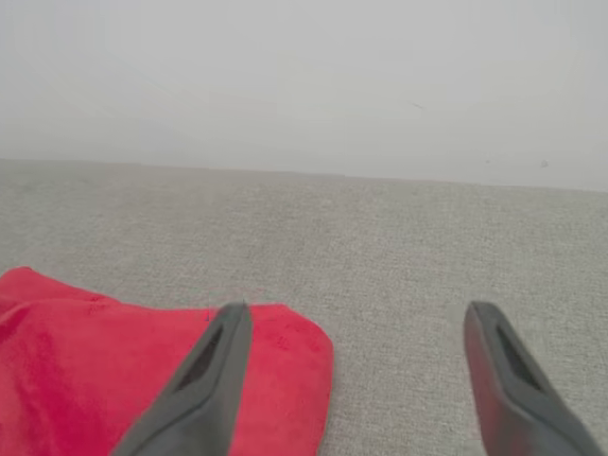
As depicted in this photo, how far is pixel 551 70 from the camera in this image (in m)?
0.549

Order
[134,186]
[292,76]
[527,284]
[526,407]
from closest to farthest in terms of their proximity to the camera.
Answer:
[526,407]
[527,284]
[134,186]
[292,76]

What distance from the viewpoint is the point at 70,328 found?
0.812 feet

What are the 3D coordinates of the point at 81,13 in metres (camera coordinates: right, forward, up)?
(-0.257, 0.623, 0.249)

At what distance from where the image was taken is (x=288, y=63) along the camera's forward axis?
604mm

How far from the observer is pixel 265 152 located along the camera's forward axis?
67.3 centimetres

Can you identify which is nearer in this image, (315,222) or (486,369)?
(486,369)

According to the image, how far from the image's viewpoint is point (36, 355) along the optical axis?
0.781 ft

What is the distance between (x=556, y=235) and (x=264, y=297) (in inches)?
8.41

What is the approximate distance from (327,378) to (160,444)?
0.179 meters

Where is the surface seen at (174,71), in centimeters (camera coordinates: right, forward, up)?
(-15.4, 63.8, 18.7)

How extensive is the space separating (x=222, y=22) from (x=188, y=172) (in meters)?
0.205

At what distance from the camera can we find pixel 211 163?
2.287 ft

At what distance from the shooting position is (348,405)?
25.5cm

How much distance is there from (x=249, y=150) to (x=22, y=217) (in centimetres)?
30.0

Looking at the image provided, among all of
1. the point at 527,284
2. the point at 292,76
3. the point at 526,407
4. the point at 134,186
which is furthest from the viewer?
the point at 292,76

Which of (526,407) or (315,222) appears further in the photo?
(315,222)

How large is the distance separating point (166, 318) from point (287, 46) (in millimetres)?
421

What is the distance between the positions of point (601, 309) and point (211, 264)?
0.802 feet

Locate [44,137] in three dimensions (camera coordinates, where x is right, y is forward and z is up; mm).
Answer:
(-348, 729, 122)

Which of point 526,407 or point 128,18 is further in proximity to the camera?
point 128,18

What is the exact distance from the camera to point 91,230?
0.407 meters

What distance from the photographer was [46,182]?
498 mm
